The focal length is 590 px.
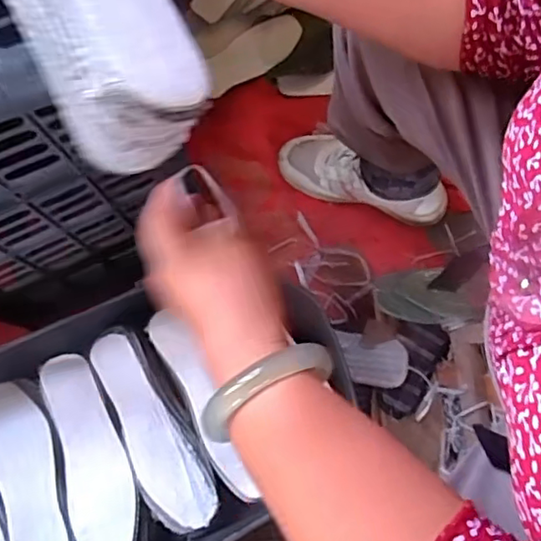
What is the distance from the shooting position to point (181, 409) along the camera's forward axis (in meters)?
0.69

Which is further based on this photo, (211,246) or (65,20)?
(211,246)

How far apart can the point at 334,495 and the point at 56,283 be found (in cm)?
53.9

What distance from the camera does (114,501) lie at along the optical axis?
0.66 meters

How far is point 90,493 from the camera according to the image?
26.45 inches

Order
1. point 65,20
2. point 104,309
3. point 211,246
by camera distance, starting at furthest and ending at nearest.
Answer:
1. point 104,309
2. point 211,246
3. point 65,20

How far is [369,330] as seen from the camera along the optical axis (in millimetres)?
751

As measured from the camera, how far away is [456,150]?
43.6 cm

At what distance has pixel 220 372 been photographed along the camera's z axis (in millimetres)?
302

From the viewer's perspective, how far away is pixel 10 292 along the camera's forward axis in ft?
2.24

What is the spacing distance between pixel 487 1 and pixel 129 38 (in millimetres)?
202

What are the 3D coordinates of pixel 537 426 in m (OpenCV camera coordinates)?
(0.119, 0.069, 0.254)

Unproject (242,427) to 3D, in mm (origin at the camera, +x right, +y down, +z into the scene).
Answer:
(-12, 75, 292)

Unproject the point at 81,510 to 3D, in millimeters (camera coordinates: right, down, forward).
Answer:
(-194, 250, 667)

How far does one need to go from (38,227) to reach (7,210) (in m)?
0.06

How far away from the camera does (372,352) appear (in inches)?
29.12

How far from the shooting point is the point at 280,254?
0.81 m

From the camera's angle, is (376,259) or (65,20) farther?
(376,259)

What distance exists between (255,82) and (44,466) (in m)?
0.58

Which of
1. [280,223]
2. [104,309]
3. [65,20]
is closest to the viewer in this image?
[65,20]

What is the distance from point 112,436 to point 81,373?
0.08 m

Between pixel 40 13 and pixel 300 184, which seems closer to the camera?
pixel 40 13

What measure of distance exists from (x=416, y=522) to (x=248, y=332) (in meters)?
0.12
